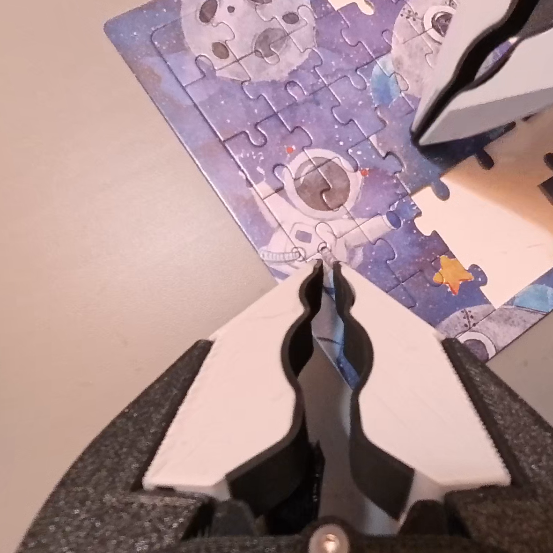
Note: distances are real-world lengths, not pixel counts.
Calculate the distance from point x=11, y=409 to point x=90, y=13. 16.9 centimeters
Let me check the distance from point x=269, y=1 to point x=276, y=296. 15.4 centimeters
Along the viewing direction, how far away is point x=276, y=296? 11.4 centimeters
